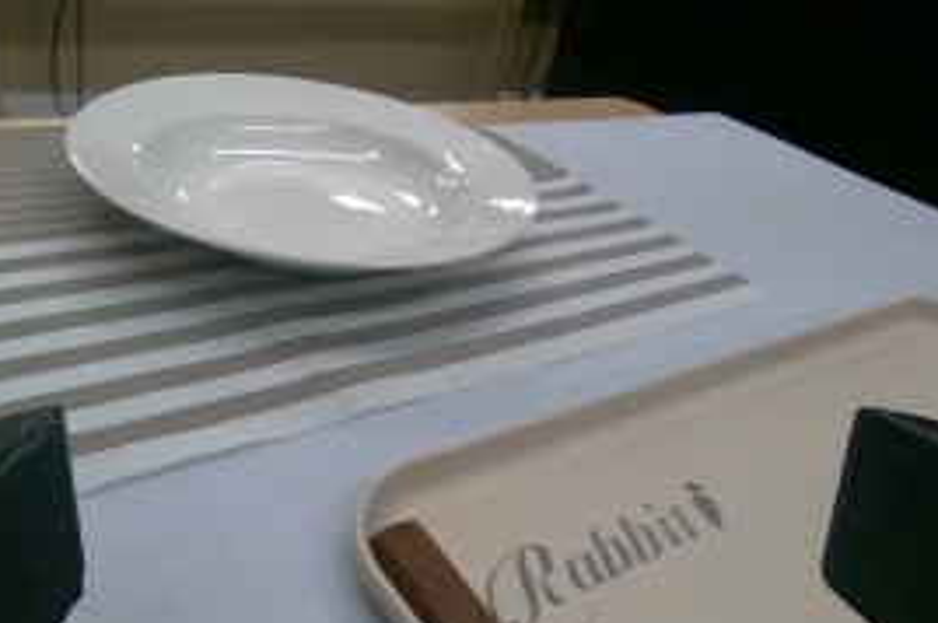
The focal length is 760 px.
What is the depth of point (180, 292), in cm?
30.3
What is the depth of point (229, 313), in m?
0.297
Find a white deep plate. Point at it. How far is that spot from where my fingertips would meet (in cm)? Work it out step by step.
Where the fingertips would meet: pixel (439, 433), depth ≈ 11.2 cm
White deep plate: pixel (302, 173), depth ≈ 39.6 cm
Ahead = object depth - fingertip depth = 39.6 - 11.2 = 28.4 cm
Right of the fingertips ≈ -4.6 cm
Down from the fingertips ≈ -13.1 cm
Total distance = sqrt(ahead^2 + right^2 + down^2) = sqrt(28.4^2 + (-4.6)^2 + (-13.1)^2) = 31.6 cm
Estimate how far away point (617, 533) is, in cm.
23.4
